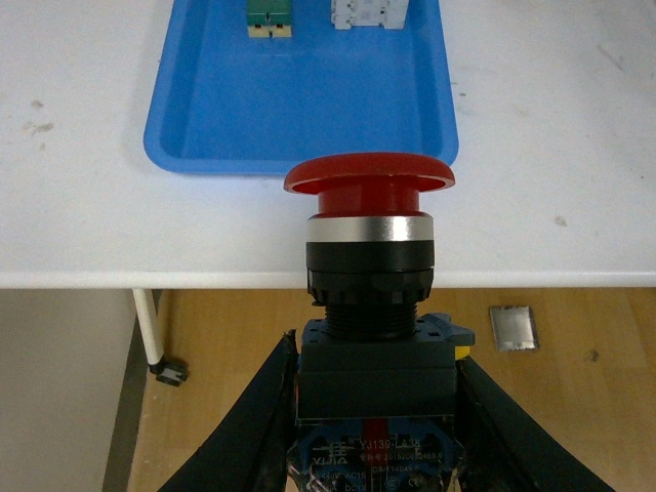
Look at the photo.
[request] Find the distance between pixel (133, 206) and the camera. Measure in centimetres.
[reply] 34.7
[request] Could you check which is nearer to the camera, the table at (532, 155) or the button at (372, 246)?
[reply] button
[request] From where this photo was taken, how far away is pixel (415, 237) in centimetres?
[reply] 8.3
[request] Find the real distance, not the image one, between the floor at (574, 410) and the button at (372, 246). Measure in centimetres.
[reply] 117.5
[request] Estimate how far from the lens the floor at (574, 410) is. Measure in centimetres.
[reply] 100.7
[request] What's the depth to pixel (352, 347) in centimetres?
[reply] 8.1
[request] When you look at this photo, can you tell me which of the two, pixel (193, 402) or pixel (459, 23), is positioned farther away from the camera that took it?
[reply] pixel (193, 402)
